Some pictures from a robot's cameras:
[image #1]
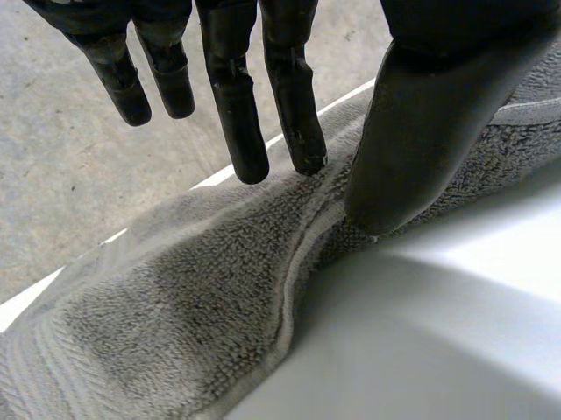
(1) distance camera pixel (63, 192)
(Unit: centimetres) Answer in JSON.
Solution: {"value_cm": 55.0}
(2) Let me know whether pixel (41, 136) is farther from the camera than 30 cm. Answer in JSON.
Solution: {"value": true}
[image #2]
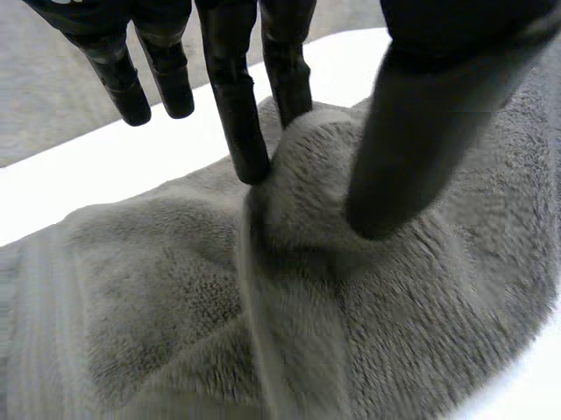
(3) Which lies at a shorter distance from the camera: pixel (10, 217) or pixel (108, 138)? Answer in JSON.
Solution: {"value": "pixel (10, 217)"}
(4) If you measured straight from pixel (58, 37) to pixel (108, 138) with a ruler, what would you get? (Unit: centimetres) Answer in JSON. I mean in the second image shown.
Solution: {"value_cm": 17.2}
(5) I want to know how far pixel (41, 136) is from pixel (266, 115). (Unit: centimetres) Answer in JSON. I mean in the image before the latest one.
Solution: {"value_cm": 38.3}
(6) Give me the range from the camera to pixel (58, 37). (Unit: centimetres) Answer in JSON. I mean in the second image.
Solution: {"value_cm": 52.9}
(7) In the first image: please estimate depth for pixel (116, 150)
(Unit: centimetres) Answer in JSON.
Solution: {"value_cm": 57.5}
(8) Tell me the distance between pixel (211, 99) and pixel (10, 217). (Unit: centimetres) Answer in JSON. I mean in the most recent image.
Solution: {"value_cm": 35.6}
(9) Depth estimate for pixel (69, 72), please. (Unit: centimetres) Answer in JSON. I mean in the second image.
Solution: {"value_cm": 55.2}
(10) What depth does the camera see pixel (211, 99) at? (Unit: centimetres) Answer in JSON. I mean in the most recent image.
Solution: {"value_cm": 61.2}
